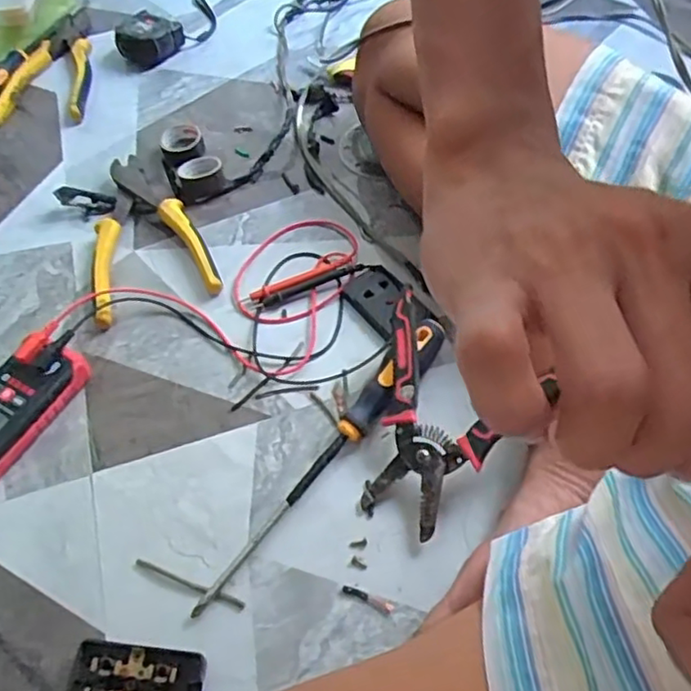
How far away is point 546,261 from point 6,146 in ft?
2.184

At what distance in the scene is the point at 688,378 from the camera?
0.154 m

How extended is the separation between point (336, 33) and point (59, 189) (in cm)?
38.3

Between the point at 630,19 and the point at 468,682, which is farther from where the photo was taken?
the point at 630,19

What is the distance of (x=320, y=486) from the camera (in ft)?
1.491

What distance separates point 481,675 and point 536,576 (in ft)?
0.166

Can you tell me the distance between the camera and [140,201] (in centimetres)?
59.9

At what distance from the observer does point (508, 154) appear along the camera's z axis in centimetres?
21.5

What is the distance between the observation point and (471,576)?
14.56 inches

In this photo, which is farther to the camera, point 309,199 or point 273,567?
point 309,199

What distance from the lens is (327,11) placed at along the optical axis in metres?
0.770

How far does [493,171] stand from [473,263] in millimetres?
51

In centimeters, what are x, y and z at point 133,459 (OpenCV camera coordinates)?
(-15.5, 8.3, 47.2)

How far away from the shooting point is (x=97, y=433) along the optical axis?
18.99 inches

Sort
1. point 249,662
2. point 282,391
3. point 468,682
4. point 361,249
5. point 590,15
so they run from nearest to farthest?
point 468,682
point 249,662
point 282,391
point 361,249
point 590,15

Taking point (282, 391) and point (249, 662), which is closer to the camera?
point (249, 662)

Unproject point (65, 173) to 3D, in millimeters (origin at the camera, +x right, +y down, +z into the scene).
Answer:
(-274, -168, 614)

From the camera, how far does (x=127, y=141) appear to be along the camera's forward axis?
658 mm

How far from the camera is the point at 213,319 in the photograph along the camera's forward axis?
53.6 cm

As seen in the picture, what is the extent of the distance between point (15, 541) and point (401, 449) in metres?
0.271

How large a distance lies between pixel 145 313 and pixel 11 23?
429 millimetres

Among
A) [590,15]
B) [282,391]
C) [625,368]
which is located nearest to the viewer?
[625,368]

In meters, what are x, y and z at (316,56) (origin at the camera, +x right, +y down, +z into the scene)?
(-0.034, -0.333, 0.726)
